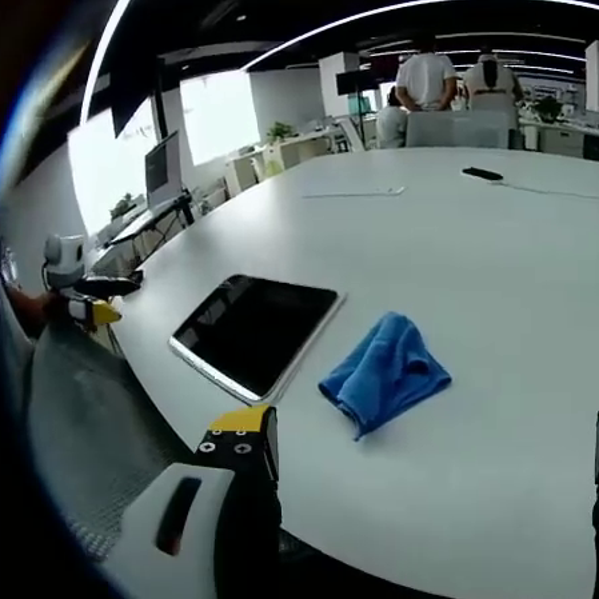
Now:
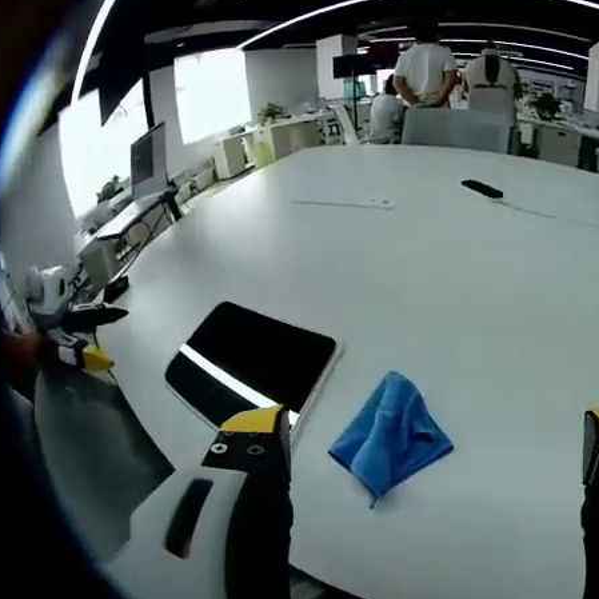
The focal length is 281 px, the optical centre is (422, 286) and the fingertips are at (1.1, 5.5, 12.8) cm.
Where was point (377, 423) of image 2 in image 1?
[369, 351]
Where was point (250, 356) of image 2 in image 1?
[254, 313]
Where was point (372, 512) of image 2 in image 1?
[359, 447]
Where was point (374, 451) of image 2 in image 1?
[364, 376]
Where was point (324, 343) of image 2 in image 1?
[326, 295]
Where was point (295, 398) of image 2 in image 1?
[293, 343]
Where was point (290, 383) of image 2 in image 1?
[289, 330]
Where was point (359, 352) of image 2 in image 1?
[362, 301]
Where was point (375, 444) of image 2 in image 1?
[366, 370]
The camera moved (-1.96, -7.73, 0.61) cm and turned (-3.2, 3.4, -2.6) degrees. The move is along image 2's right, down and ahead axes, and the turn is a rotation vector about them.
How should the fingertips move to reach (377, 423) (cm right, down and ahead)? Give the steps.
In image 1: (369, 351)
Lens distortion: too large to triangulate
Depth: about 21.5 cm
Right of the camera: about -3.8 cm
Down from the camera: about 11.5 cm
From the fingertips = (right, down, depth) - fingertips = (-3.8, 11.5, 21.5) - (1.1, 5.5, 12.8) = (-4.9, 6.0, 8.7) cm
Is that point where the fingertips would close? no
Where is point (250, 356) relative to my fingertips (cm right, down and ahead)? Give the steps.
In image 1: (254, 313)
Lens distortion: too large to triangulate
Depth: about 28.1 cm
Right of the camera: about -20.4 cm
Down from the camera: about 8.3 cm
From the fingertips = (right, down, depth) - fingertips = (-20.4, 8.3, 28.1) - (1.1, 5.5, 12.8) = (-21.5, 2.8, 15.3) cm
Is that point where the fingertips would close? no
